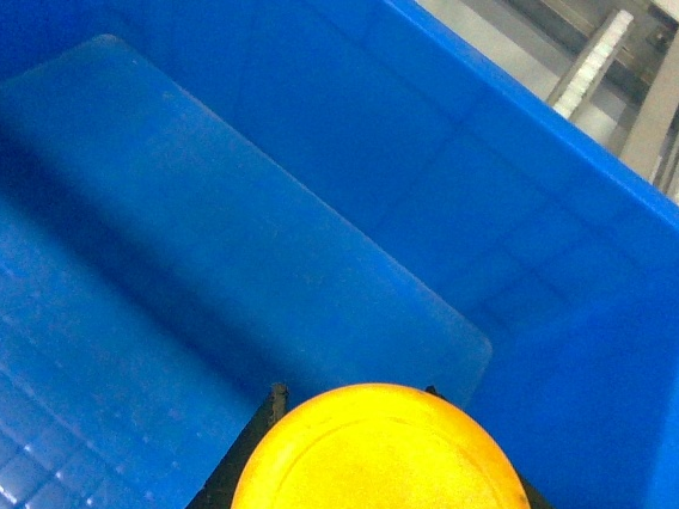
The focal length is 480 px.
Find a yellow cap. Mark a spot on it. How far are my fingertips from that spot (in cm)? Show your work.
Where the fingertips would meet: at (351, 408), depth ≈ 10.1 cm
Yellow cap: at (386, 483), depth ≈ 6.5 cm
Ahead = object depth − fingertip depth = 6.5 − 10.1 = -3.6 cm
Right of the fingertips ≈ 0.1 cm
Down from the fingertips ≈ 0.2 cm
Straight-line distance = √(ahead² + right² + down²) = √((-3.6)² + 0.1² + 0.2²) = 3.6 cm
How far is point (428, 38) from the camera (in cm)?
23.5
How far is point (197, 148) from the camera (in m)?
0.359
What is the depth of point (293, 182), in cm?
36.8
